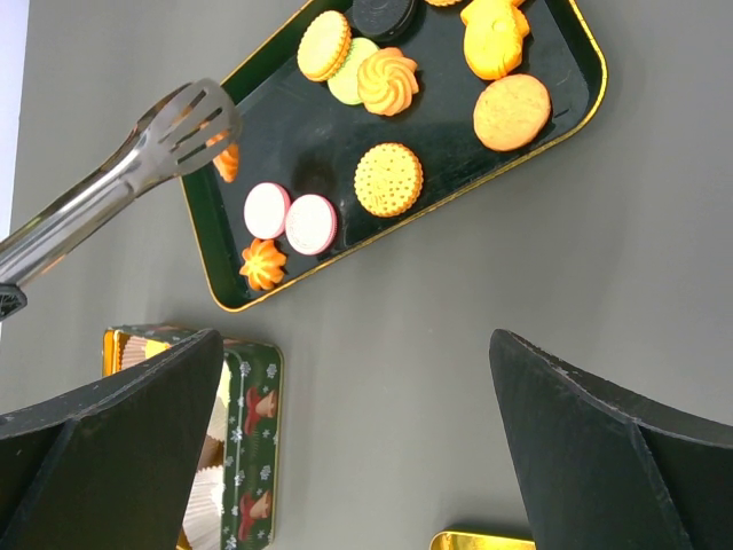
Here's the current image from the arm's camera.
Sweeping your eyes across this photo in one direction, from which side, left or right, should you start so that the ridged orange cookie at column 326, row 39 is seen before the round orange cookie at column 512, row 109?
Left.
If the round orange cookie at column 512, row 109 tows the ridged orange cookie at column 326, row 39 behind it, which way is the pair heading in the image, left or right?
Right.
